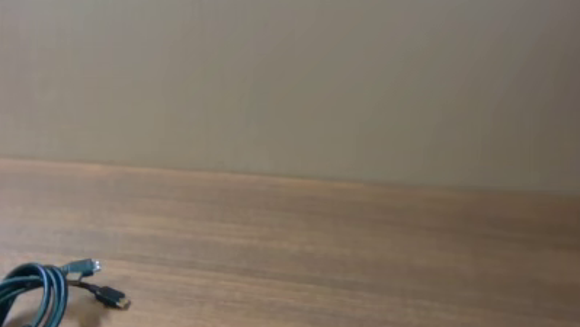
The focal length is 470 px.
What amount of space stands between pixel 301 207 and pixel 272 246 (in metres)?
0.092

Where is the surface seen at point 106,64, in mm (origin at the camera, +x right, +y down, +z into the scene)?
(-245, -132, 624)

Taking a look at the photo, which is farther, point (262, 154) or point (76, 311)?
point (262, 154)

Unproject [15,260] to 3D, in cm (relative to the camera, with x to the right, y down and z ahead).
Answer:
(-27.2, 9.6, 44.7)

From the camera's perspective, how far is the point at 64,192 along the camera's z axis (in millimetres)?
592

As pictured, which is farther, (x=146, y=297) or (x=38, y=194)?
(x=38, y=194)

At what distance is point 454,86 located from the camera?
56.8cm

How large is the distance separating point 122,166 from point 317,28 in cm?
33.5

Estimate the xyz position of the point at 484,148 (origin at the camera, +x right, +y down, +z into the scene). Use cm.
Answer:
(23.7, -1.7, 58.9)

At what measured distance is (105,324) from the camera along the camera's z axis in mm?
366

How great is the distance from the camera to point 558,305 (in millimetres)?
397

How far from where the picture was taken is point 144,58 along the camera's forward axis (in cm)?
61.4

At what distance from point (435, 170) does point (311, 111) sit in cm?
17.4

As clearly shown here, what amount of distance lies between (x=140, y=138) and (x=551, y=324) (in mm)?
530

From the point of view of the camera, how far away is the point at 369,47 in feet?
1.858

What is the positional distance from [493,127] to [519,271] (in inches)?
7.83

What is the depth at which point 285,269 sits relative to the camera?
0.441 metres

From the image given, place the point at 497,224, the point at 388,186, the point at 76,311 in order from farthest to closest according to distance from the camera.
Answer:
the point at 388,186, the point at 497,224, the point at 76,311

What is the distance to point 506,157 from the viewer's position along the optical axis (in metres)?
0.589

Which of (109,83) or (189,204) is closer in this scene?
(189,204)

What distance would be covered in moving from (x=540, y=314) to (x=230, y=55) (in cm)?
43.3

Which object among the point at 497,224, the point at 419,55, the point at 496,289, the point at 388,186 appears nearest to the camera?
the point at 496,289

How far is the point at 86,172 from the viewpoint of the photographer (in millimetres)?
653
